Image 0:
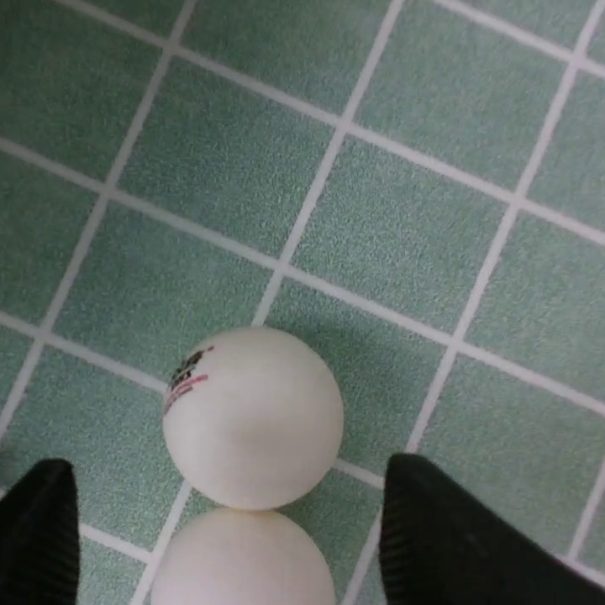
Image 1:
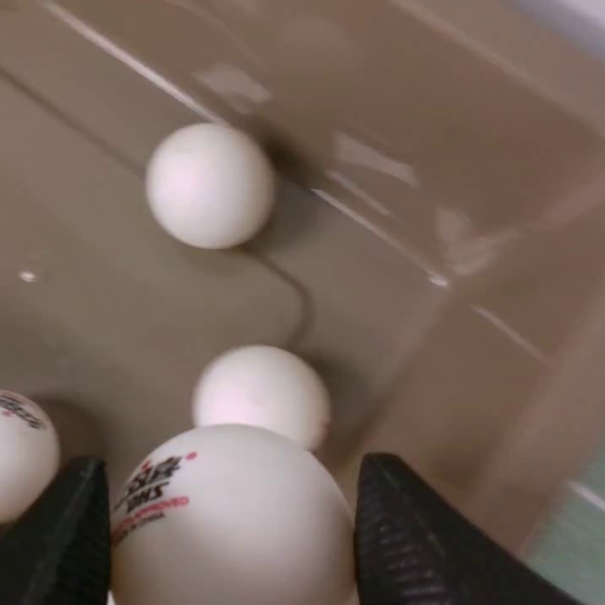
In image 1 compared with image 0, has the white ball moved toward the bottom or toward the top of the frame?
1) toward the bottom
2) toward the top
2
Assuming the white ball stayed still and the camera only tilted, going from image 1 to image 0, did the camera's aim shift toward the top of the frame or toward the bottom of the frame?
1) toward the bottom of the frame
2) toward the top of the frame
2
